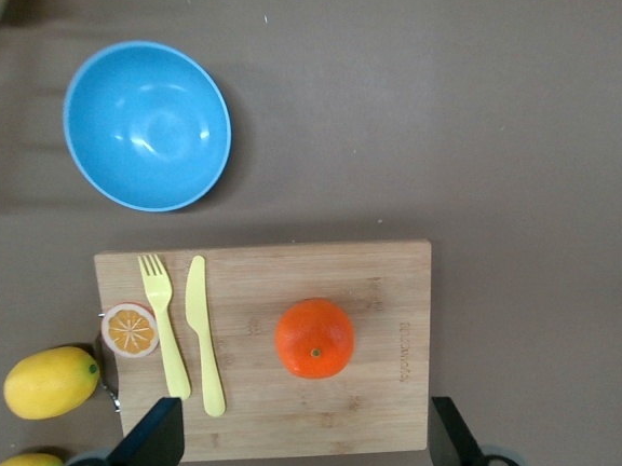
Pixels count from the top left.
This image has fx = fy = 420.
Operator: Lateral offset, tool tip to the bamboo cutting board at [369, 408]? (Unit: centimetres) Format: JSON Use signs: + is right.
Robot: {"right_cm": 4.9}
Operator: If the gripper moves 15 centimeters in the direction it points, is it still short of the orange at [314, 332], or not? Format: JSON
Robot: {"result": true}
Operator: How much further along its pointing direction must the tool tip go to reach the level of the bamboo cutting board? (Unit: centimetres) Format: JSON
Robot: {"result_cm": 27.5}
